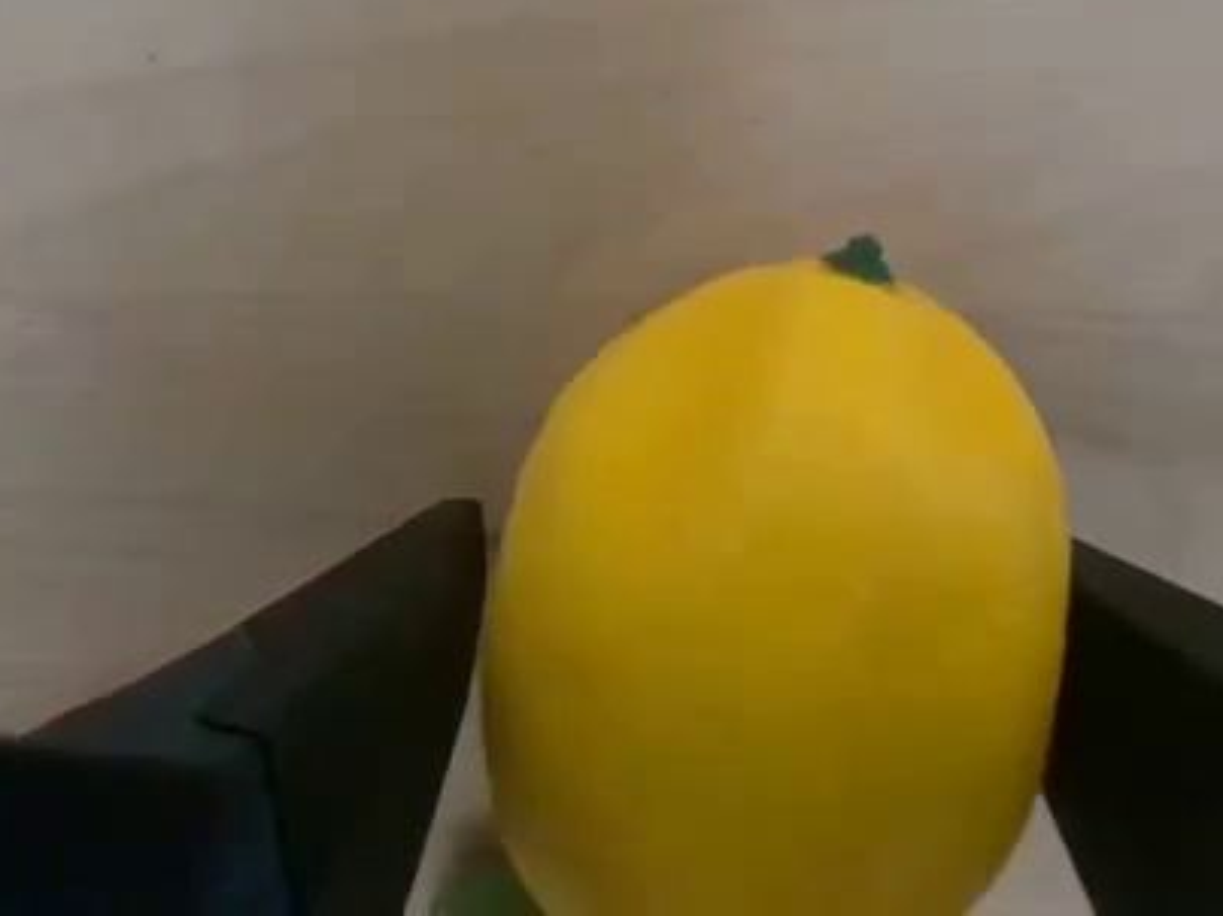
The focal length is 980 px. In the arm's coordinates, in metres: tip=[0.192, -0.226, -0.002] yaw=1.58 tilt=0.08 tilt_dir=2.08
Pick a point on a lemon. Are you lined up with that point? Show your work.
Lemon: pixel (775, 580)
Spot straight below the gripper: (745, 543)
Error right in the picture: about -0.003 m
Error up in the picture: about 0.013 m, ignoring height (the point only appears below the landing spot because of the viewpoint)
Picture right, in the arm's axes = (cos(yaw), sin(yaw)) = (cos(1.58), sin(1.58)) = (-0.009, 1.000)
Picture up, in the arm's axes = (-sin(yaw), cos(yaw)) = (-1.000, -0.009)
Move = error right * picture right + error up * picture up = -0.003 * (-0.009, 1.000) + 0.013 * (-1.000, -0.009) = (-0.013, -0.003) m
Target = tip + move = (0.192, -0.226) + (-0.013, -0.003) = (0.179, -0.229) m
Length of the move = sqrt((-0.013)^2 + (-0.003)^2) = 0.013 m
Lined up (within 0.02 m)? 0.013 < 0.02, so yes
